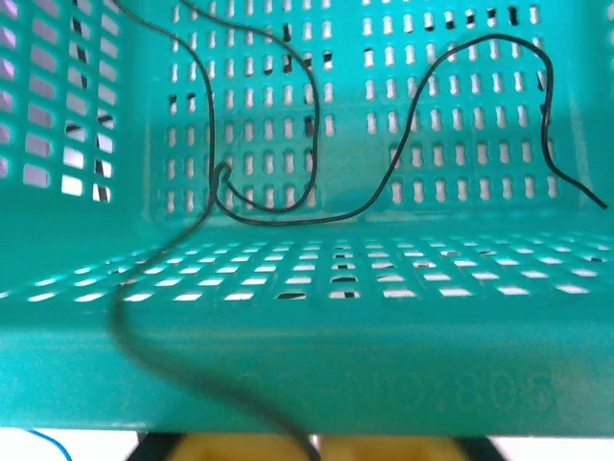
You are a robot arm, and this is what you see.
Input: Estimate the camera's range to the teal basket located at <403, 375>. Reply in plain English.
Output: It's 5.5 cm away.
Input: What's the camera's distance to the surface at <388, 189>? Reply in plain English.
Output: 16.0 cm from the camera.
Input: How do the surface at <111, 330> and the surface at <484, 57> compare, which is closer to the camera? Reply in plain English.
Output: The surface at <111, 330> is closer.
